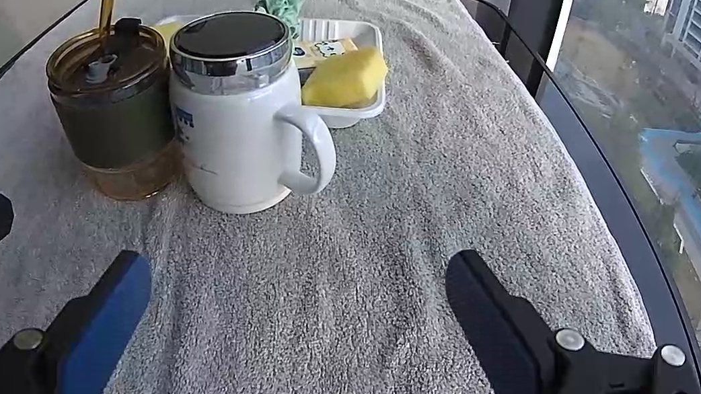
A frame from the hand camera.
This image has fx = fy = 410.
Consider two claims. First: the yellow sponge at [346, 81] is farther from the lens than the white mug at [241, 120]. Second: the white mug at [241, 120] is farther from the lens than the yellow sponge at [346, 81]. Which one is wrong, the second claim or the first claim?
the second claim
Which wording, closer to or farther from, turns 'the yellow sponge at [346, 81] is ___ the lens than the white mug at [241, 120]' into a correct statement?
farther from
